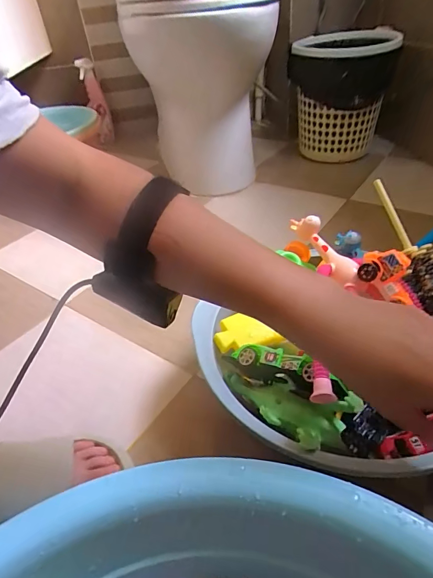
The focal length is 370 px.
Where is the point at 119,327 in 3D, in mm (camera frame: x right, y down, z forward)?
(-163, 64, 625)

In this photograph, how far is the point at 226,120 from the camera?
3.378 ft

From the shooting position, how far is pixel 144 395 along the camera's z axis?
0.531 m

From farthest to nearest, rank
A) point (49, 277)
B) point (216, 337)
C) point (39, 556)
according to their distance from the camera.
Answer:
1. point (49, 277)
2. point (216, 337)
3. point (39, 556)

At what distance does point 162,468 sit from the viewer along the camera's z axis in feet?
0.841

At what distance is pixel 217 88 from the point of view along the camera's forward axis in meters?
0.910

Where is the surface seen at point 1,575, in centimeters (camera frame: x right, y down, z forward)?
(-12.9, 17.3, 22.6)

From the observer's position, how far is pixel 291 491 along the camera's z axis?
0.783 feet

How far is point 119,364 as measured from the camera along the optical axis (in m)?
0.567

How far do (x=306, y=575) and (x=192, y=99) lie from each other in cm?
100.8

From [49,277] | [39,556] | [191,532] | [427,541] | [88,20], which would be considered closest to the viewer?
[427,541]

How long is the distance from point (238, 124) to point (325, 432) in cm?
88.6

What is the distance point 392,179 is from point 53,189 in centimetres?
100.2

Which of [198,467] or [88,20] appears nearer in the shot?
[198,467]

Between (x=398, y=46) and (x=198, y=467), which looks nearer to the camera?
(x=198, y=467)

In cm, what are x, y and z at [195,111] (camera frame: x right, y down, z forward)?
(-5.6, -48.2, 101.8)

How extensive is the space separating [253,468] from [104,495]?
0.100 metres

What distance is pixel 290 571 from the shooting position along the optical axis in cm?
25.8

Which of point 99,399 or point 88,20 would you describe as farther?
point 88,20

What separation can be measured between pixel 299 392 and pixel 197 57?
0.750 meters

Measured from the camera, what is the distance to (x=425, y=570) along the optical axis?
20.5 centimetres

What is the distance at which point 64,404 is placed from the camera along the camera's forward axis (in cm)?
52.7

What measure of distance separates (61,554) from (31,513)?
0.104 ft
